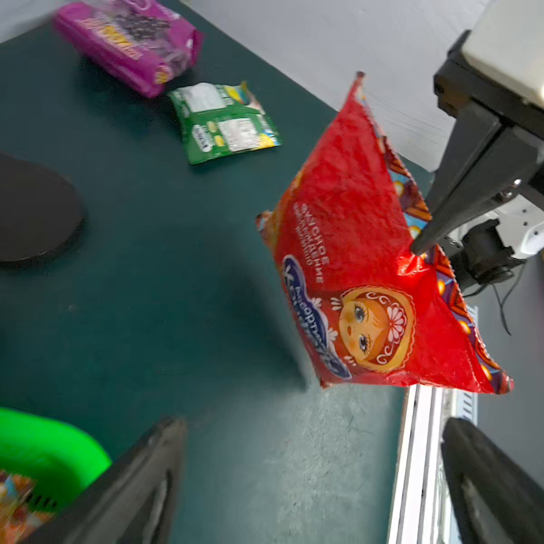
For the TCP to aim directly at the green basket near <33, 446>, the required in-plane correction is nineteen centimetres left and eleven centimetres down.
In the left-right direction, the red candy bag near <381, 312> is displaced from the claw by five centimetres right.
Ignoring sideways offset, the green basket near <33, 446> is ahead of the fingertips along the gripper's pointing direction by seven centimetres.
